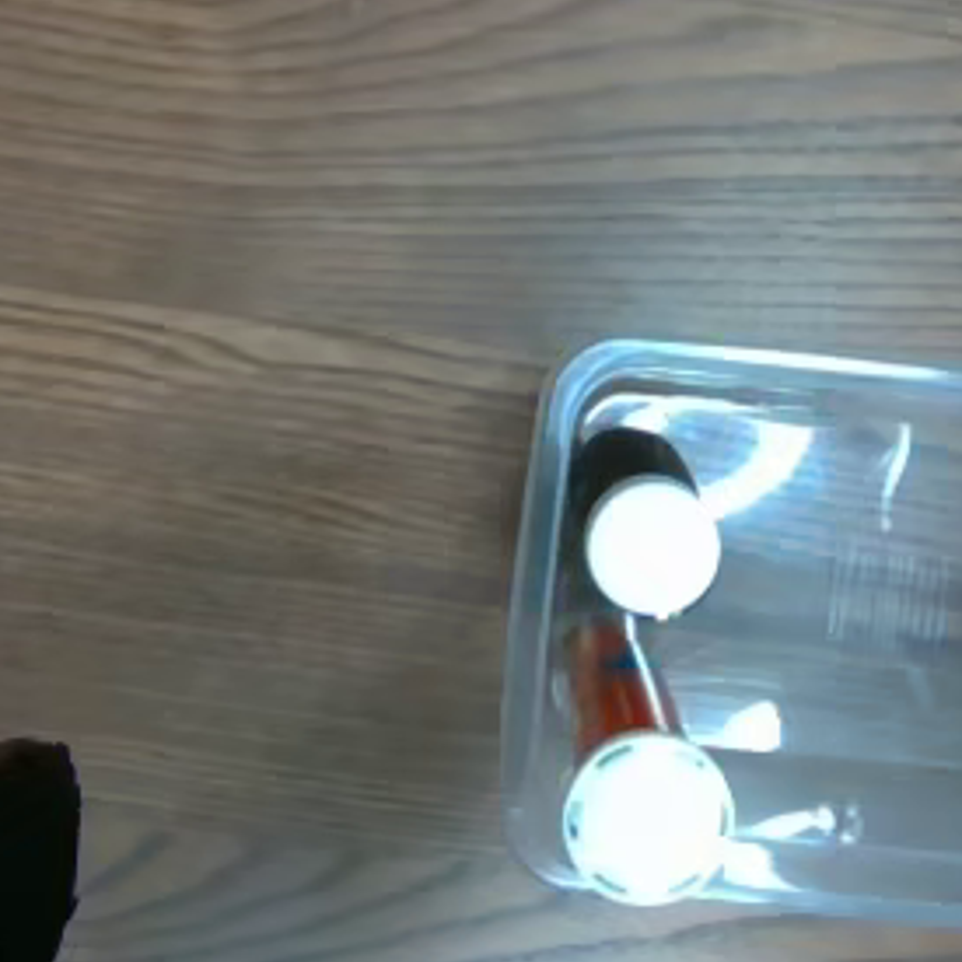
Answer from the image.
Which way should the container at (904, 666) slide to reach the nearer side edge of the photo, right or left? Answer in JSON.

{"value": "right"}

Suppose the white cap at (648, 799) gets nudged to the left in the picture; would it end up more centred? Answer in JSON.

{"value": "yes"}

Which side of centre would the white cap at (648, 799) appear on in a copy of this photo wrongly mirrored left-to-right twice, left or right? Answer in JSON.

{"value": "right"}

